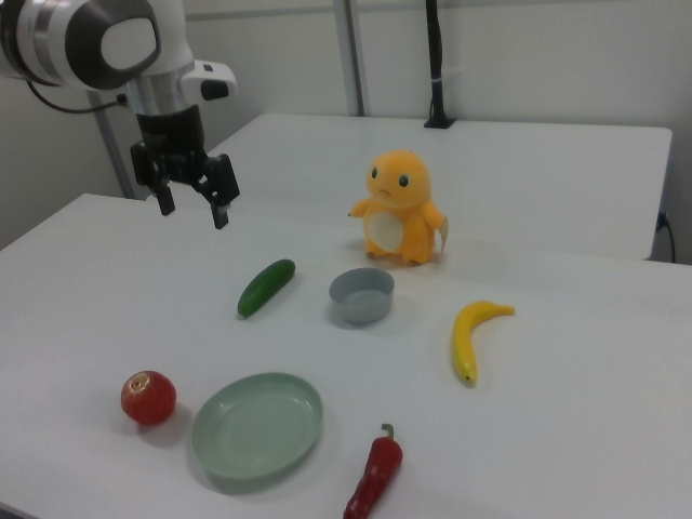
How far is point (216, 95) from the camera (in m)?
0.786
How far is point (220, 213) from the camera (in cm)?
86.2
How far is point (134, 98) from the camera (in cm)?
76.2
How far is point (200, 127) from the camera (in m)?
0.820
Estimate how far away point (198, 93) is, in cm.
77.5
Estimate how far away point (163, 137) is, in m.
0.791
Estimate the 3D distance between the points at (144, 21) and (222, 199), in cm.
23.7
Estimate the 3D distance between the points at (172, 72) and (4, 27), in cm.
17.1
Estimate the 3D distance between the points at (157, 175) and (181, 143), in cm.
8.4
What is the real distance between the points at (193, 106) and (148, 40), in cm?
13.3
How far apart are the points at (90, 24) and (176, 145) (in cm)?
19.1
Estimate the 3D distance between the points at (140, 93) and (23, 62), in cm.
12.4
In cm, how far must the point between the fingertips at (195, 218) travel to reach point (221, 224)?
5.2
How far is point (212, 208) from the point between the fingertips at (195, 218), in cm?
5.8
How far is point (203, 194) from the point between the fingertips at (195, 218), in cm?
6.7
